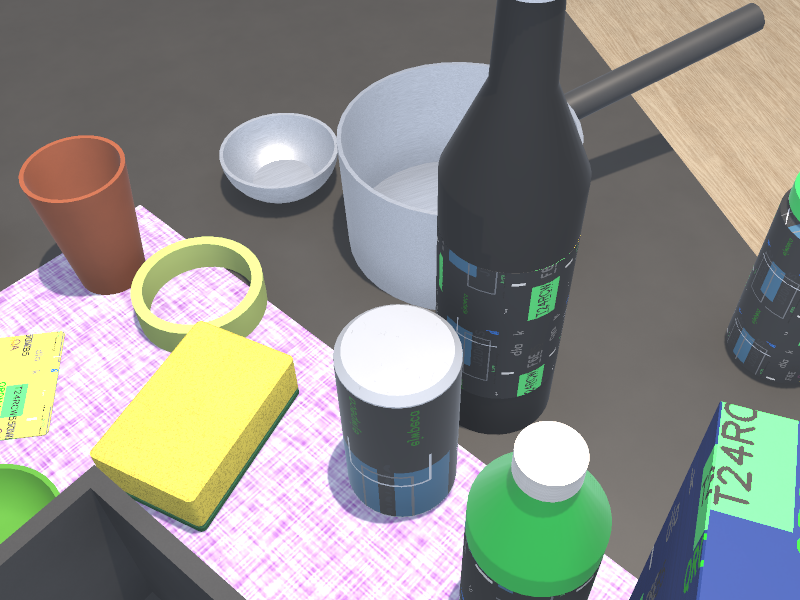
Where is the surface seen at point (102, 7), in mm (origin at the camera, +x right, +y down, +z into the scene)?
(-310, -305, 892)

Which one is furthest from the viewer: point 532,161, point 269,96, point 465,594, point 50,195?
point 269,96

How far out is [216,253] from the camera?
2.064 ft

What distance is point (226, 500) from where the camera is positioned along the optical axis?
0.512 m

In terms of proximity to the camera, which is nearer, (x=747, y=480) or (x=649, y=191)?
(x=747, y=480)

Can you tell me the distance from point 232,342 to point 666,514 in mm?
284

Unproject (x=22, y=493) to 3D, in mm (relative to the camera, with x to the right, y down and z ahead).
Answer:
(-223, 114, 505)

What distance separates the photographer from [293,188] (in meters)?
0.651

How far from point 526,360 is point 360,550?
0.474 ft

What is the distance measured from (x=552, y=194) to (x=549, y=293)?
0.068m

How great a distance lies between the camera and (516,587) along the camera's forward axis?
1.209ft

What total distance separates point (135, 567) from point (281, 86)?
484 millimetres

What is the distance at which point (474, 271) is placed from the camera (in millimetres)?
435

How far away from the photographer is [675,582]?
321mm

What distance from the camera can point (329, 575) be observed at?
48.1 cm

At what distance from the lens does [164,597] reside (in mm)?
454

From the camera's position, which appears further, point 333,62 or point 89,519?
point 333,62
